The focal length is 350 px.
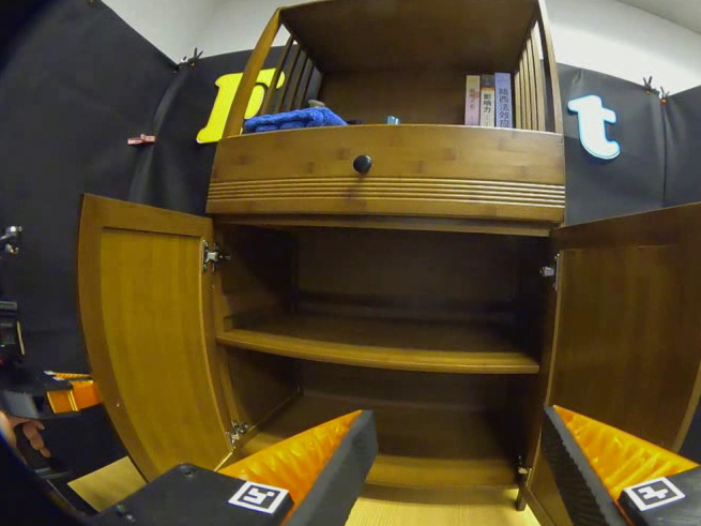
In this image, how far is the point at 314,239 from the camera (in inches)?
35.64

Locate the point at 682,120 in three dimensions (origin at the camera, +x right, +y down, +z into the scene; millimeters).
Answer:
(1208, -654, 739)

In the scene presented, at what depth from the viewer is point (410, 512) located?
0.52 m

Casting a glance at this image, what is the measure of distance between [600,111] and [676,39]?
1.16m

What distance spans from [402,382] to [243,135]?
0.75 m

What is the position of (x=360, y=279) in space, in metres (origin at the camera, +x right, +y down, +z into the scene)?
(0.024, 0.046, 0.880)

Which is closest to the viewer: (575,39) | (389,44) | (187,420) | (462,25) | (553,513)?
(553,513)

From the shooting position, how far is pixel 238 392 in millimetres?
613

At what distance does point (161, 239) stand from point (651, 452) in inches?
20.98

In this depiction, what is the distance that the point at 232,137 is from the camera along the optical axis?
544 mm

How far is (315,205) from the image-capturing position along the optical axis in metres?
0.50

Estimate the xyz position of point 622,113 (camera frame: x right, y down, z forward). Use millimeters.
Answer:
(980, -675, 883)

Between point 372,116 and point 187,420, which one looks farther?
point 372,116

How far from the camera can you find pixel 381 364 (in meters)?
0.49

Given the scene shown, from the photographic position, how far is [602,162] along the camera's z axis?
2.958 feet

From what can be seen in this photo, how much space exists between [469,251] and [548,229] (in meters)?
0.40

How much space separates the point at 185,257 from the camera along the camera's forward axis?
0.49 m

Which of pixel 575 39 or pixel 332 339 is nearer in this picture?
pixel 332 339

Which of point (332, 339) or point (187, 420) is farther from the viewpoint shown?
point (332, 339)

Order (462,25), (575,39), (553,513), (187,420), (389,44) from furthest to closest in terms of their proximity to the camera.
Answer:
(575,39), (389,44), (462,25), (187,420), (553,513)

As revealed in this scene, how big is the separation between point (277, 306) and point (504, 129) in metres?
0.64

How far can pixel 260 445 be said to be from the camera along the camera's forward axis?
60.6 centimetres

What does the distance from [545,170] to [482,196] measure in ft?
0.35
